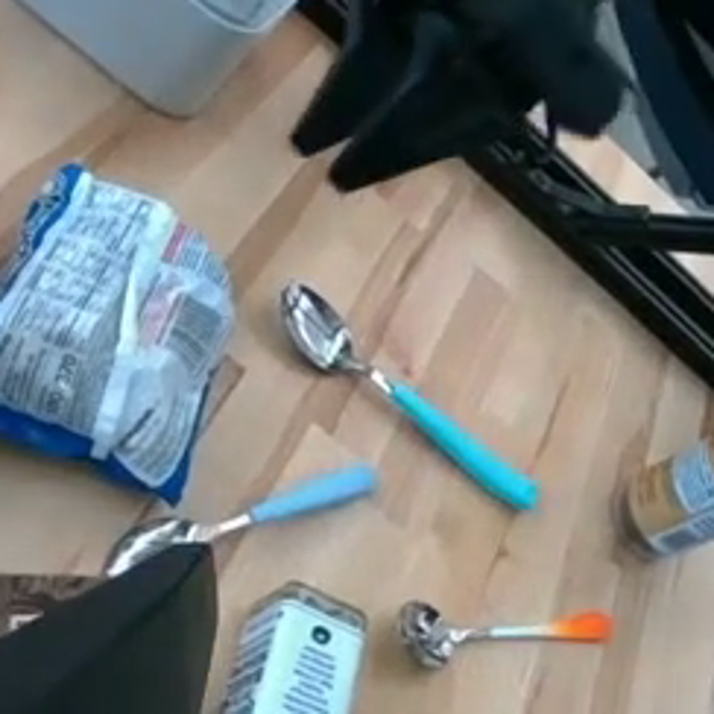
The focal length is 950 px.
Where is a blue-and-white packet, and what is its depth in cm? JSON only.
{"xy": [95, 297], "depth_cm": 39.9}
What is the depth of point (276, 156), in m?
0.579
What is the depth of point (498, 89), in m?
0.355
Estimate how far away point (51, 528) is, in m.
0.400
